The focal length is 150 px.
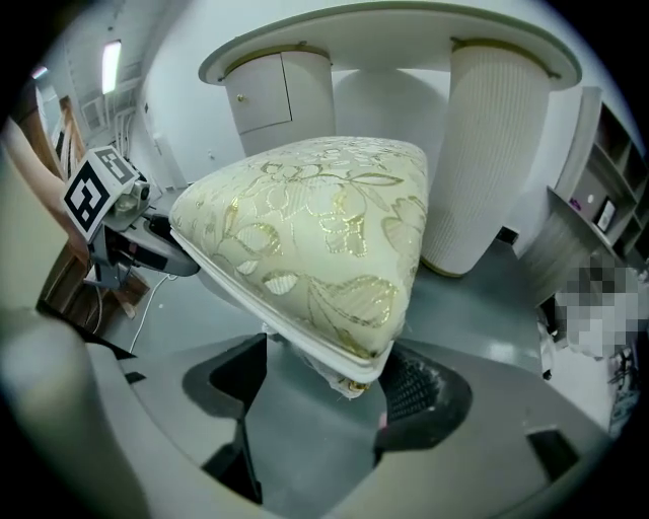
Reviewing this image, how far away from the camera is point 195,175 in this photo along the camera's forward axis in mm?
1669

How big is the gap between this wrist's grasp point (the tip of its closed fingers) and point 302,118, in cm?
58.1

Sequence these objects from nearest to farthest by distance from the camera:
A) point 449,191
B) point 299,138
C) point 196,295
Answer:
point 449,191
point 299,138
point 196,295

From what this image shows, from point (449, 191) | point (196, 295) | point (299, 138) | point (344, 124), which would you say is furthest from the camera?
point (344, 124)

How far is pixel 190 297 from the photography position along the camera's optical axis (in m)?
0.50

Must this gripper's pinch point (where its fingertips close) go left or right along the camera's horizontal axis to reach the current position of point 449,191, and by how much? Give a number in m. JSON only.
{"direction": "right", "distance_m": 0.375}

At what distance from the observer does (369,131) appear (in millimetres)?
645

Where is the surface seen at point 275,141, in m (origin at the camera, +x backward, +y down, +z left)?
(-0.422, -0.395, 0.162)

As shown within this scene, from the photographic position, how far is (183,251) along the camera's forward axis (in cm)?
14.9

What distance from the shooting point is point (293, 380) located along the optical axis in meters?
0.31

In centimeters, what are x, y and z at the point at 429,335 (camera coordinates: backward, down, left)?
(-36.7, 22.0, -30.7)

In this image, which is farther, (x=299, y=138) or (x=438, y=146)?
(x=438, y=146)

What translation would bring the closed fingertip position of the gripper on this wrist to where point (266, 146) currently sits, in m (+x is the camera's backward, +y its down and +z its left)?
(-0.327, -0.441, 0.190)

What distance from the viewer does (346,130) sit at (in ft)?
2.27

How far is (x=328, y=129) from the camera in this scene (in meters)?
0.46

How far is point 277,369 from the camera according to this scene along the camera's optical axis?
327 mm

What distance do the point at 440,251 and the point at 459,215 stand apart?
14.5 cm

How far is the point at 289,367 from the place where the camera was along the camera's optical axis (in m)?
0.33

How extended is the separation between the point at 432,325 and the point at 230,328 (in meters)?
0.62

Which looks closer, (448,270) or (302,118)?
(302,118)

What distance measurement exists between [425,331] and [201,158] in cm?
249.4

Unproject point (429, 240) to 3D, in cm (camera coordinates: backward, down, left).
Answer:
(-47.9, -6.8, -37.5)

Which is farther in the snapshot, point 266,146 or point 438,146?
point 438,146

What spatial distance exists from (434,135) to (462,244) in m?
0.57

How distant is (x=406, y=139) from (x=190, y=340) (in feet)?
4.12

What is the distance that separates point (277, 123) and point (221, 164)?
1440 millimetres

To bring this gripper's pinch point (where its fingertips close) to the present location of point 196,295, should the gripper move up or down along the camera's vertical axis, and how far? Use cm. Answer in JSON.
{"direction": "down", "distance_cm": 9.4}
